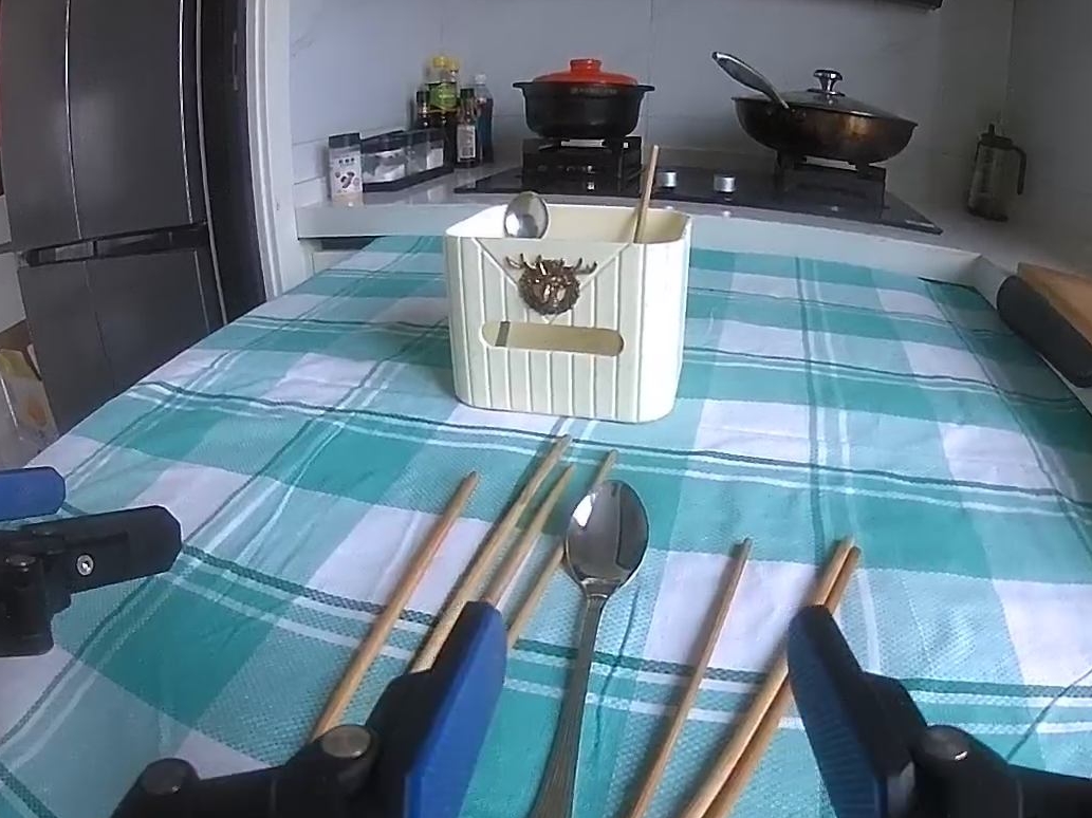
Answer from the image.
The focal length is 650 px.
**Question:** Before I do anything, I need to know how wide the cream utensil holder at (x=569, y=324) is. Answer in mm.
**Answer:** 161 mm

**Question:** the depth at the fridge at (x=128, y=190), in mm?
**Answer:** 862 mm

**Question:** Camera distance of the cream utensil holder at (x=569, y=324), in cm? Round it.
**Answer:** 42 cm

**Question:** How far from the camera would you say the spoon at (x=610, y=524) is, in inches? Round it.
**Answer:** 13 in

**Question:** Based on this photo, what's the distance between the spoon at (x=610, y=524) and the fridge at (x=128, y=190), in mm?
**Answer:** 1205 mm

